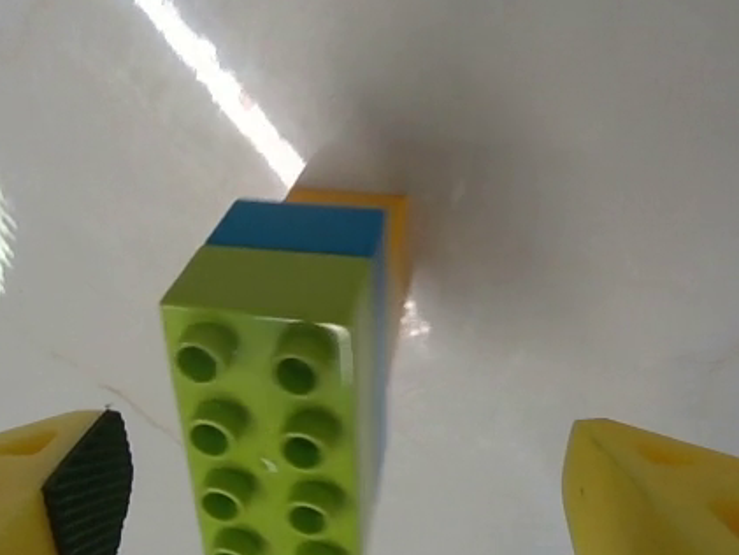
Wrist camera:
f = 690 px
The gap from the gripper tips to the small green brick seen at (271, 334) is around 0.9 in.
